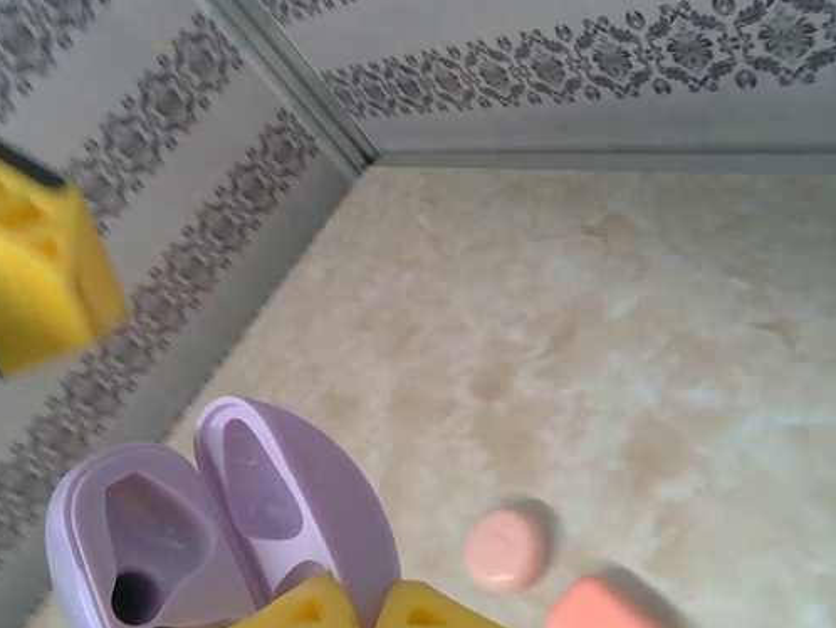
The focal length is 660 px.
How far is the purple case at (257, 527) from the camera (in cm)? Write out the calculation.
Physical size ~ 4.7 cm
Edges: (51, 564), (380, 506)
Apparent size = sqrt((380 - 51)**2 + (564 - 506)**2) = 334 px
Depth = focal length * physical size / apparent size = 660 * 4.7 / 334 = 9.3 cm
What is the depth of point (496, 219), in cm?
57.7
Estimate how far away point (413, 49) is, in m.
0.61
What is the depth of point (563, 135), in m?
0.58
